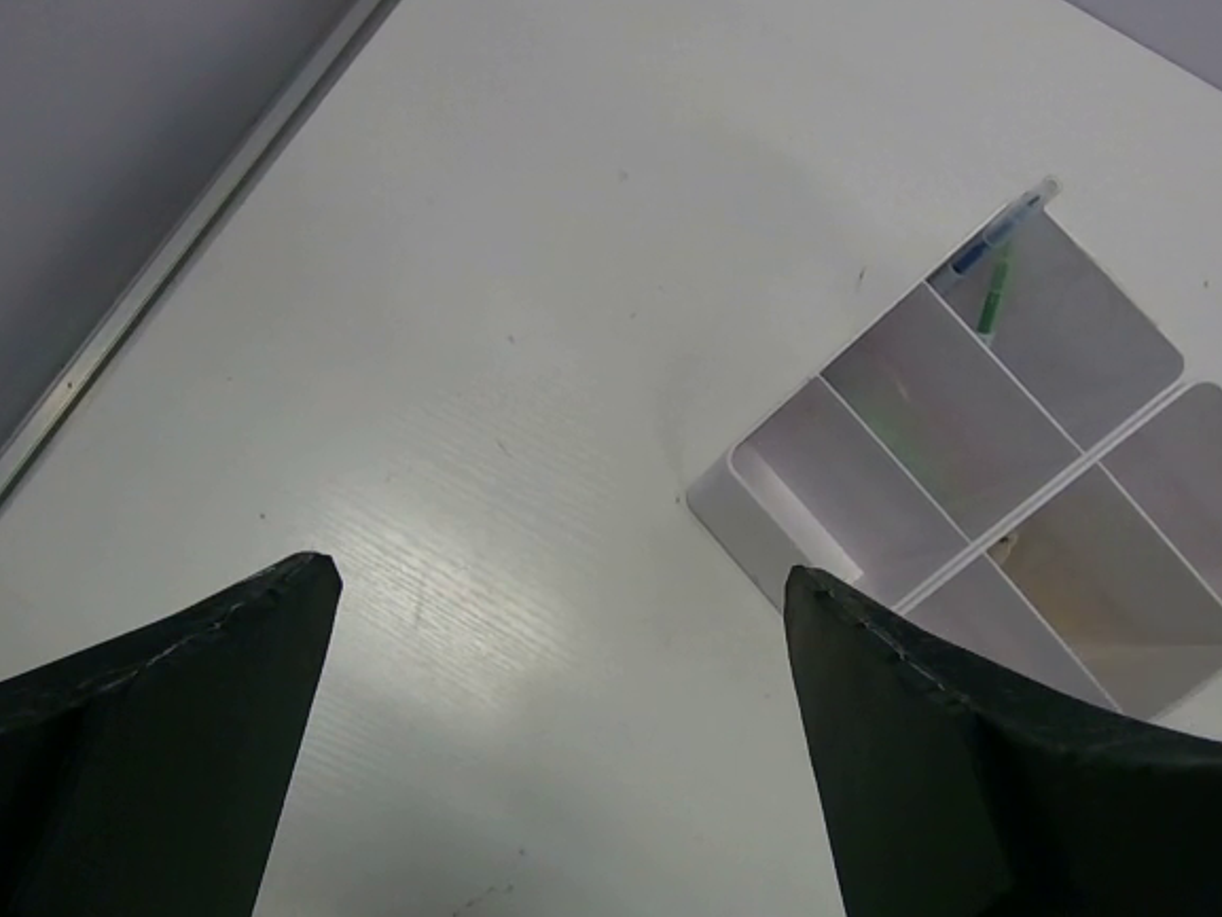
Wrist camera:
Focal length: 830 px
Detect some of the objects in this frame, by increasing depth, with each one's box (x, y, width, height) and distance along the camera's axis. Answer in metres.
1. blue marker: [930, 176, 131, 118], 0.322 m
2. green marker: [976, 244, 36, 101], 0.354 m

